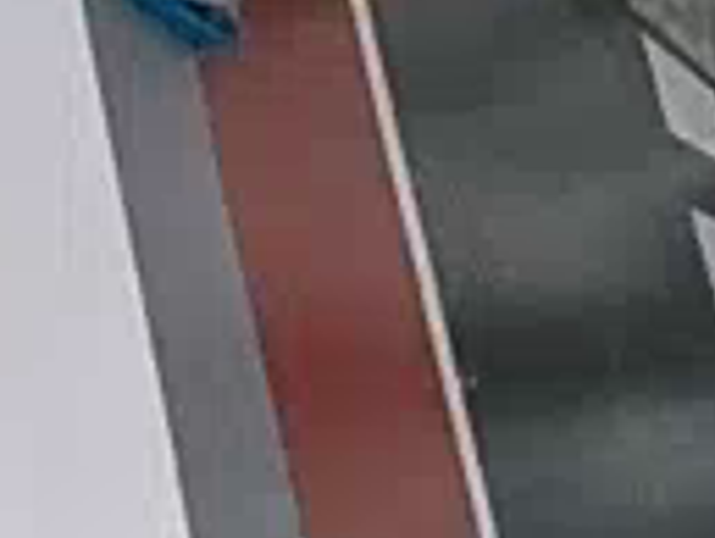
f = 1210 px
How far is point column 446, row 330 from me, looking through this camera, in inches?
Roughly 128.8in from the viewpoint.

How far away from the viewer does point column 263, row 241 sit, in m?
I'd say 2.498m.

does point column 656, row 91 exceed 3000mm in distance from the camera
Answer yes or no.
yes

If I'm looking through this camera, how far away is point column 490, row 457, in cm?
Estimated at 328.8cm.

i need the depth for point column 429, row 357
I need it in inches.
Estimated at 122.8in.

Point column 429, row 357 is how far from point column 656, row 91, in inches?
Roughly 159.4in in a straight line.

